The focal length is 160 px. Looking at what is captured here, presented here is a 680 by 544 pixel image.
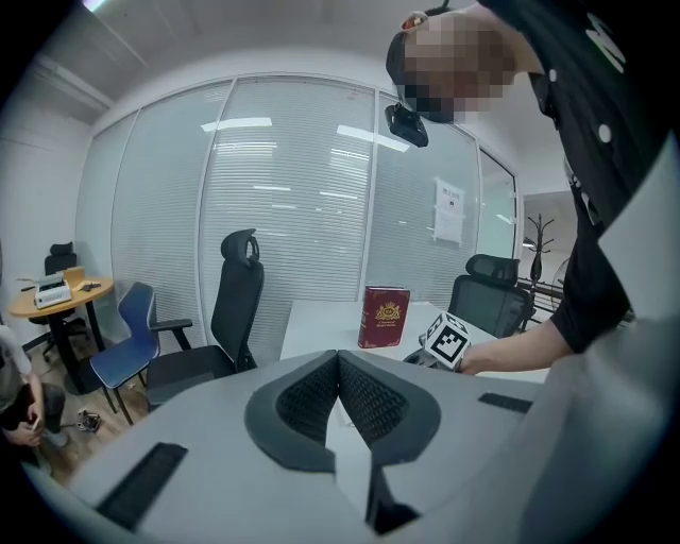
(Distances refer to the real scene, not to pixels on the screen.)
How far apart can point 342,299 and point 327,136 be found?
3.469ft

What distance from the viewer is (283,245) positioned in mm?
915

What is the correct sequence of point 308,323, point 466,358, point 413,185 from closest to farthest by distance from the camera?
point 466,358 → point 308,323 → point 413,185

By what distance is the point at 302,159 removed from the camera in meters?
0.839

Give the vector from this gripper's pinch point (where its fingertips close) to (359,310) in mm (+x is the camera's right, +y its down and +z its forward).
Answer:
(114, 164, 789)

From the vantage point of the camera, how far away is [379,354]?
51.4 cm

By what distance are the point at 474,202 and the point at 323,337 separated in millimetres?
1619

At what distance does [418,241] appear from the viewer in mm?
1059

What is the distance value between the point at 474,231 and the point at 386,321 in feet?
4.354

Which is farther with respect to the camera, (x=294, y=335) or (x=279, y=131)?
(x=279, y=131)

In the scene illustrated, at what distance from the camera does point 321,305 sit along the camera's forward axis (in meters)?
0.933

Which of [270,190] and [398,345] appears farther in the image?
[270,190]

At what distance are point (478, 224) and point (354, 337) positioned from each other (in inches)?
58.73

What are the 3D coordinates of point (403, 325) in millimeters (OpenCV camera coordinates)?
(238, 194, 549)

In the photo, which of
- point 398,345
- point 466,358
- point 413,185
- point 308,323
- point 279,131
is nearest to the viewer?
point 466,358

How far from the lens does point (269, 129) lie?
76.1 cm

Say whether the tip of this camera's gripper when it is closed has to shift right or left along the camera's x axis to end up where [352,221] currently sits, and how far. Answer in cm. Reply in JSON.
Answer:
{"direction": "right", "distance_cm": 7.8}

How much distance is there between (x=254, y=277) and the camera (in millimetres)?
585

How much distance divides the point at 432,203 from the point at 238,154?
53.40 inches

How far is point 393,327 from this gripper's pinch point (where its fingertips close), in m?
0.494

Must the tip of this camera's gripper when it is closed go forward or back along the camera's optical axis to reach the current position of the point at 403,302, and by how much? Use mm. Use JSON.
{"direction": "forward", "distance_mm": 422}

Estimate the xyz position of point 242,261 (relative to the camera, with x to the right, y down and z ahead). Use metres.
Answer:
(-0.362, -0.042, 0.557)

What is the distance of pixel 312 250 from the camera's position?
94.9 centimetres

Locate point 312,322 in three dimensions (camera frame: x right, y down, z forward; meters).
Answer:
(-0.115, 0.226, 0.708)

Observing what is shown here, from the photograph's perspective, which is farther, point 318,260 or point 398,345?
point 318,260

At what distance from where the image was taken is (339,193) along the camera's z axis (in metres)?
0.915

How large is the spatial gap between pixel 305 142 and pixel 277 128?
0.215 metres
